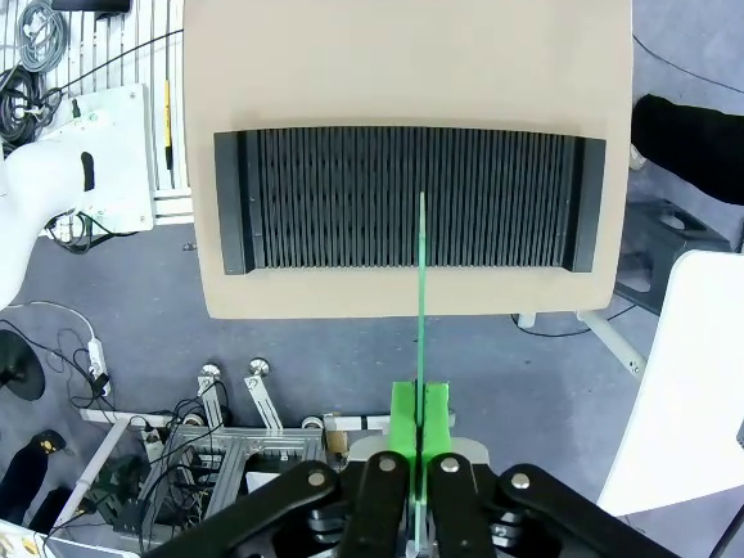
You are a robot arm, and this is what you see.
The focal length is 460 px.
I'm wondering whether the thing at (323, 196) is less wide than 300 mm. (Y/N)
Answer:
Y
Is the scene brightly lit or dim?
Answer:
The scene is brightly lit.
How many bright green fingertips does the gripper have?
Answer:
The gripper has two bright green fingertips.
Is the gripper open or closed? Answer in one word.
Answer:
Closed
